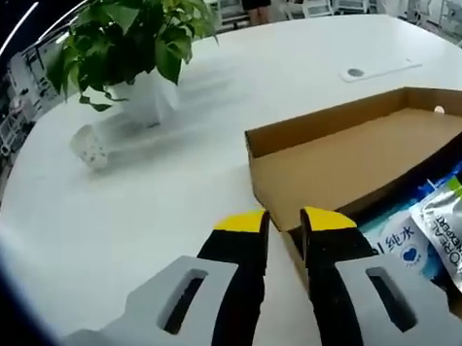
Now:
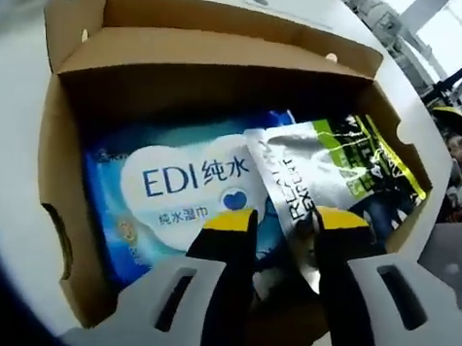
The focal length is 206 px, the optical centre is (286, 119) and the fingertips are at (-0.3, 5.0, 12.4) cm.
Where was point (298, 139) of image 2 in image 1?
[441, 200]
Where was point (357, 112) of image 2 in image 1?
out of view
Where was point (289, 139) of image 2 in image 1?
[436, 202]
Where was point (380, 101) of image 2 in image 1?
out of view
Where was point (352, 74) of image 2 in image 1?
out of view
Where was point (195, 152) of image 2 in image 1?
[378, 233]
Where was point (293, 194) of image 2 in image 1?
[445, 238]
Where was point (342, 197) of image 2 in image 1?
out of view
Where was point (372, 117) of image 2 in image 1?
out of view
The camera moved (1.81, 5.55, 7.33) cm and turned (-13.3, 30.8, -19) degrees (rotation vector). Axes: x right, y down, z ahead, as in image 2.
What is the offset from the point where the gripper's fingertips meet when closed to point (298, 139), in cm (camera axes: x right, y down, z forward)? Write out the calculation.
In image 1: (441, 200)
Lens distortion: too large to triangulate
Estimated depth ≈ 15.5 cm
Right of the camera = (x - centre x) × depth / focal length = (298 - 286) × 15.5 / 206 = 0.9 cm
Down from the camera = (y - centre y) × depth / focal length = (139 - 119) × 15.5 / 206 = 1.5 cm
Offset = (right, down, depth) - fingertips = (0.9, 1.5, 15.5) - (-0.3, 5.0, 12.4) = (1.2, -3.5, 3.1) cm
Between the fingers? no
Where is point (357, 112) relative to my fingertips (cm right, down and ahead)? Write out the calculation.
In image 1: out of view, so can't triangulate
Estimated depth ≈ 24.7 cm
Right of the camera ≈ 8.8 cm
Down from the camera ≈ -0.9 cm
Offset = (right, down, depth) - fingertips = (8.8, -0.9, 24.7) - (-0.3, 5.0, 12.4) = (9.1, -5.9, 12.3) cm
Between the fingers? no
